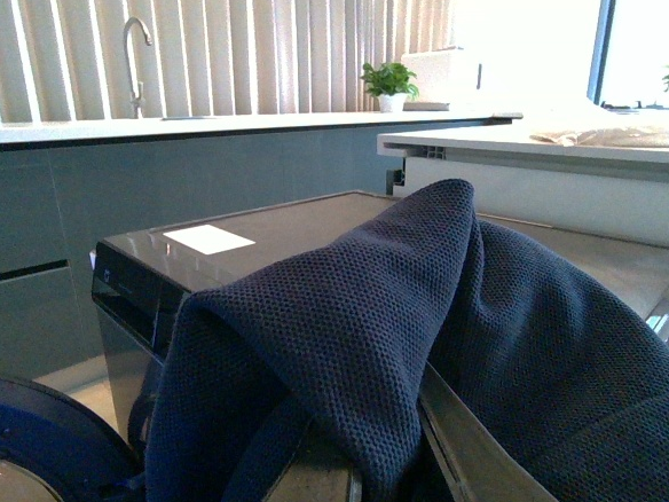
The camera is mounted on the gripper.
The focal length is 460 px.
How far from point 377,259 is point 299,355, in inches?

Around 0.9 inches.

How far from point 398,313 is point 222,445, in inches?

Around 1.7 inches.

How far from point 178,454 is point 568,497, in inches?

Around 2.8 inches.

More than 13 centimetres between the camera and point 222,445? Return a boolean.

False

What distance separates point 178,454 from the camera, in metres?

0.087 metres, roughly.

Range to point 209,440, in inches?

About 3.4 inches from the camera.

